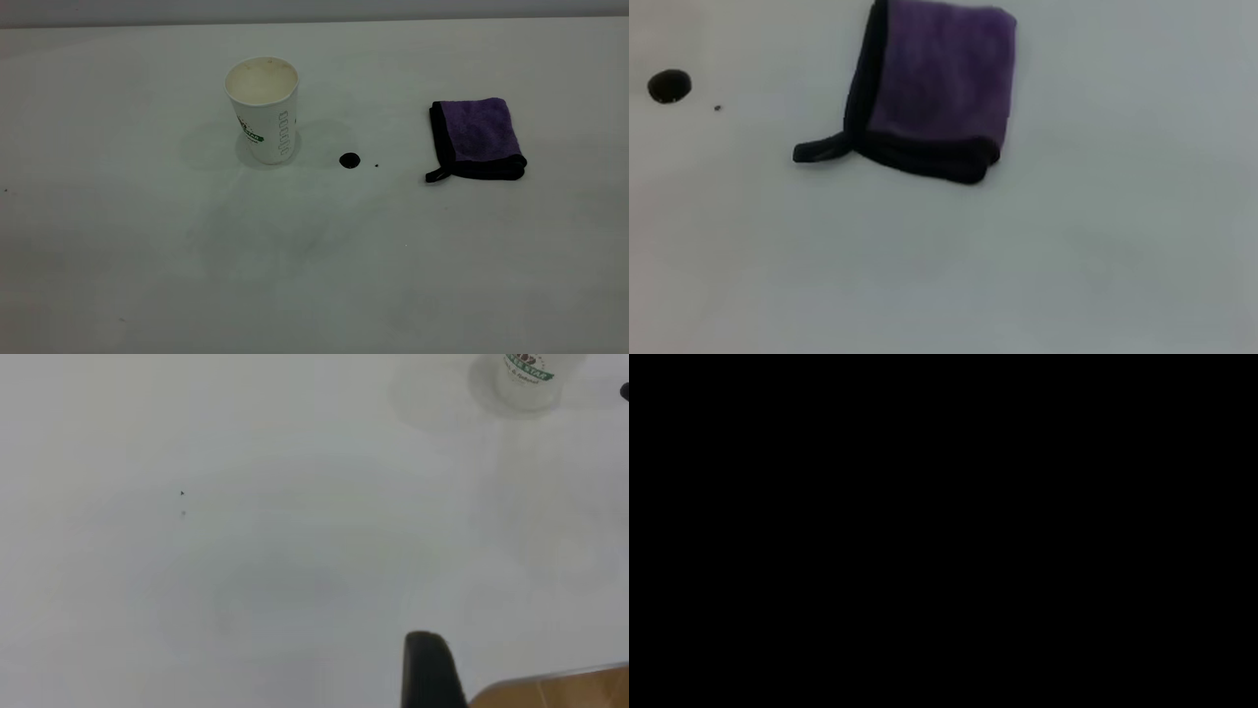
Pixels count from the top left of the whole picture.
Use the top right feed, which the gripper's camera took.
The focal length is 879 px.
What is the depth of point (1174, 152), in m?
0.59
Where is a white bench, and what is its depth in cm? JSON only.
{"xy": [1180, 130], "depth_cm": 59.5}
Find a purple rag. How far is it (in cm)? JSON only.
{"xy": [933, 85], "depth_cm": 58.1}
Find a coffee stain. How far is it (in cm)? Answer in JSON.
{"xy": [668, 85], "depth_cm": 58.1}
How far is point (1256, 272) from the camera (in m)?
0.55
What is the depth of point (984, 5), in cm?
63.5
